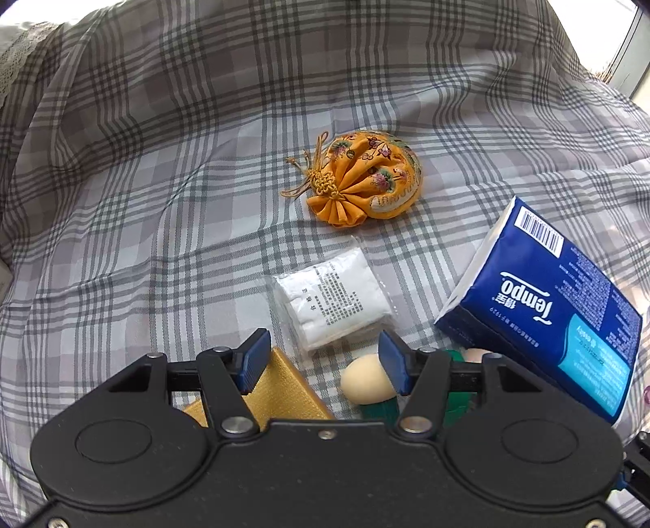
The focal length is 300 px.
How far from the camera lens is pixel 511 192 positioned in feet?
0.82

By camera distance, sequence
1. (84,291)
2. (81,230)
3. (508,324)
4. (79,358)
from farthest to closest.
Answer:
(81,230)
(84,291)
(79,358)
(508,324)

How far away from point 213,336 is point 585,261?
0.27m

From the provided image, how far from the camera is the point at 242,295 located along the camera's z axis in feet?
0.71

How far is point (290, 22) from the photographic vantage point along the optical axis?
0.23 metres

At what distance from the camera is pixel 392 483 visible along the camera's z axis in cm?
4.3

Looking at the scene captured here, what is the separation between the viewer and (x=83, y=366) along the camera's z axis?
0.19 metres

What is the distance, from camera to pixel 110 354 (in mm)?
195

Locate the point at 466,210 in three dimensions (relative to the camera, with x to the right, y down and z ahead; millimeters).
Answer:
(122, -48, 245)

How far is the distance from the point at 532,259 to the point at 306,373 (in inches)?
6.48

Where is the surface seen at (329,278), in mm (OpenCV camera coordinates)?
(1, 8, 192)

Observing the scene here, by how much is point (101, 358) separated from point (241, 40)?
325 mm

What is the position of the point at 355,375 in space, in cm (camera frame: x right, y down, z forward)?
(1.5, 6.2, 16.2)

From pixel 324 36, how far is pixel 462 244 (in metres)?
0.25

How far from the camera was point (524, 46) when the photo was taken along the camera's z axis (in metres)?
0.27

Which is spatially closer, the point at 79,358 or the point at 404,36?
the point at 79,358

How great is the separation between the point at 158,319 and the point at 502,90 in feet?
1.53

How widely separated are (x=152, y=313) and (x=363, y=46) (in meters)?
0.33

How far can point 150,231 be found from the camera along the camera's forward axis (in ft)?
0.79

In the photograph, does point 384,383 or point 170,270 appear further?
point 170,270

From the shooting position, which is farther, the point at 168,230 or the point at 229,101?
the point at 229,101

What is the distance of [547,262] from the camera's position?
15.7 cm

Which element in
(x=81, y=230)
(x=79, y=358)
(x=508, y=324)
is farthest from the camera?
(x=81, y=230)
